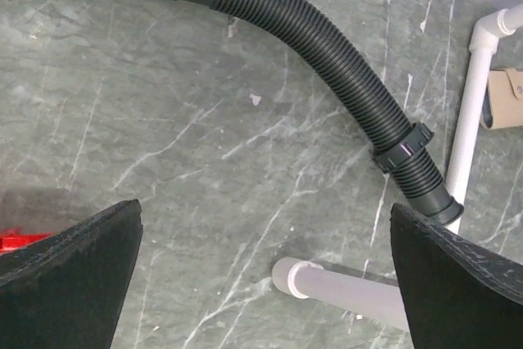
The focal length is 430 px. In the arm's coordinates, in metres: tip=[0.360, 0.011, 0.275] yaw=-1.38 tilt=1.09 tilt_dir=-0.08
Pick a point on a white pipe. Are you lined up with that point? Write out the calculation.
White pipe: pixel (363, 297)
Where the gripper would land if lowered vertically: (142, 214)
Gap right in the image ~ 0.128 m
Gap up in the image ~ -0.056 m
Image right, in the arm's axes = (cos(yaw), sin(yaw)) = (cos(-1.38), sin(-1.38)) = (0.190, -0.982)
Image up, in the arm's axes = (-sin(yaw), cos(yaw)) = (0.982, 0.190)
Move = gap right * image right + gap up * image up = 0.128 * (0.190, -0.982) + (-0.056) * (0.982, 0.190) = (-0.031, -0.136) m
Goal = tip + move = (0.360, 0.011) + (-0.031, -0.136) = (0.329, -0.125) m
Length of the move = sqrt((-0.031)**2 + (-0.136)**2) = 0.139 m
Lined up (within 0.02 m)? 0.139 >= 0.02, so no
